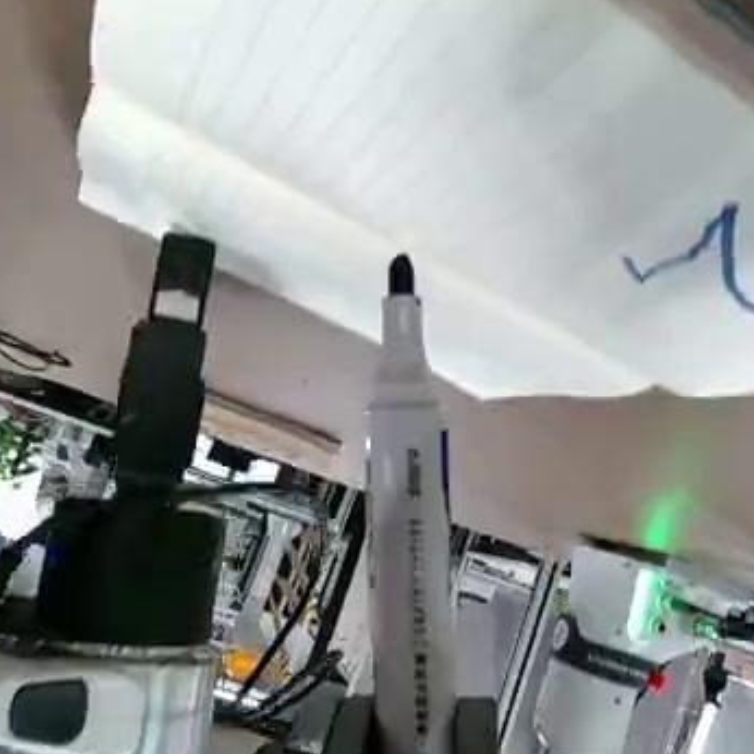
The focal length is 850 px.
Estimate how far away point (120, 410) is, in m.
0.310
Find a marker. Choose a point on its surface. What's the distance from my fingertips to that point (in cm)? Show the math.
Where the fingertips would meet: pixel (422, 731), depth ~ 15.6 cm
Marker: pixel (410, 611), depth ~ 13.8 cm
Forward = object depth - fingertip depth = 13.8 - 15.6 = -1.8 cm
Right of the fingertips ~ -0.1 cm
Down from the fingertips ~ -2.6 cm
Straight-line distance = sqrt(forward**2 + right**2 + down**2) = sqrt((-1.8)**2 + (-0.1)**2 + (-2.6)**2) = 3.2 cm
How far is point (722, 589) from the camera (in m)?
0.977
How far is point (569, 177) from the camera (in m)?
0.193
